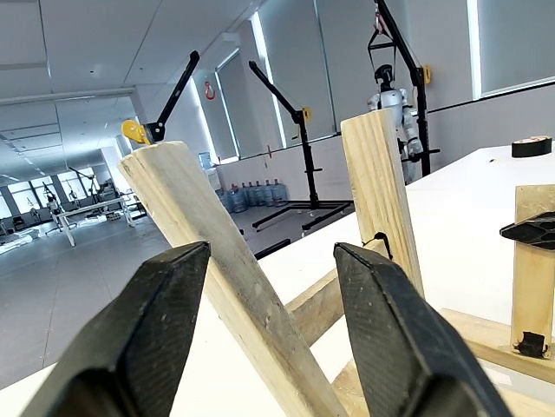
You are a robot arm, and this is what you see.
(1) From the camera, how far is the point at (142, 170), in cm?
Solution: 9 centimetres
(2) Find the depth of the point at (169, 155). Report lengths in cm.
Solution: 10 centimetres
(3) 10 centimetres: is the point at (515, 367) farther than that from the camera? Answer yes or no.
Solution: yes
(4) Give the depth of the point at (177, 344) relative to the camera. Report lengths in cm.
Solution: 7 centimetres
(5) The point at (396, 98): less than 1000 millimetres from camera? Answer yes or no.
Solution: no
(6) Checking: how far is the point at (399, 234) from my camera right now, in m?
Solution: 0.20 metres
